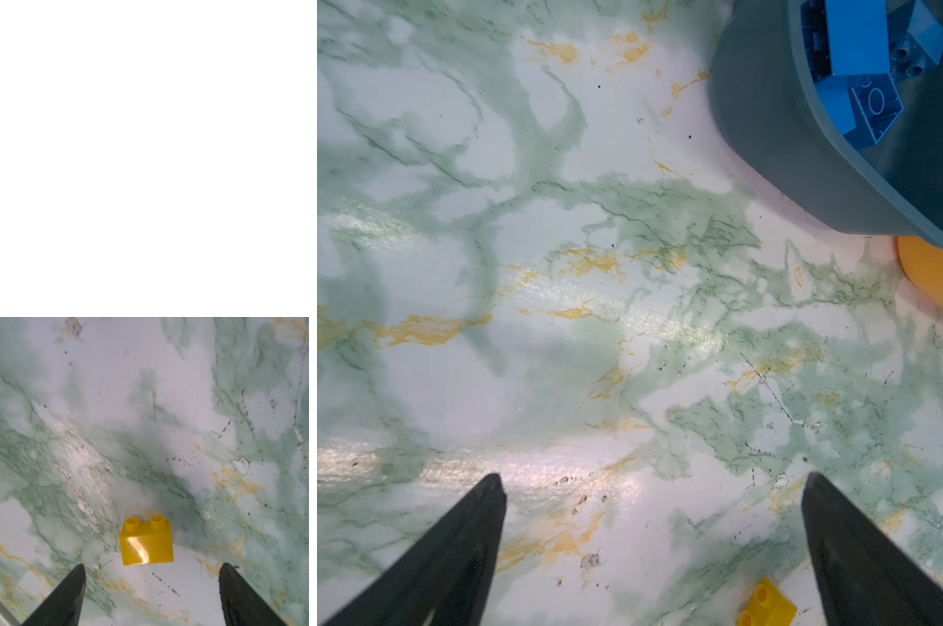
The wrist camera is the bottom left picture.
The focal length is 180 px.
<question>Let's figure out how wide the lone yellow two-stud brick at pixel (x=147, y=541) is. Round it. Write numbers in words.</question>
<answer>Three centimetres.</answer>
